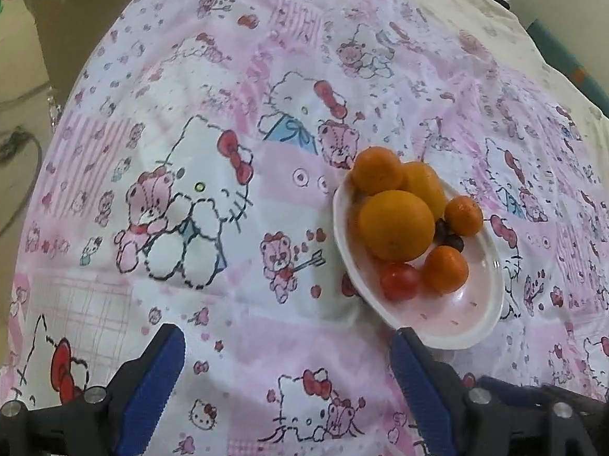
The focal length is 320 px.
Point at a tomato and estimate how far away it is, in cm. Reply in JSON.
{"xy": [398, 277], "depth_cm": 24.1}
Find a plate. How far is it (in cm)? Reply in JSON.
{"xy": [459, 320], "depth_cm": 25.7}
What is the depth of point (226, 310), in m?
0.199
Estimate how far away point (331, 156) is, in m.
0.302
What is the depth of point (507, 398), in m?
0.192
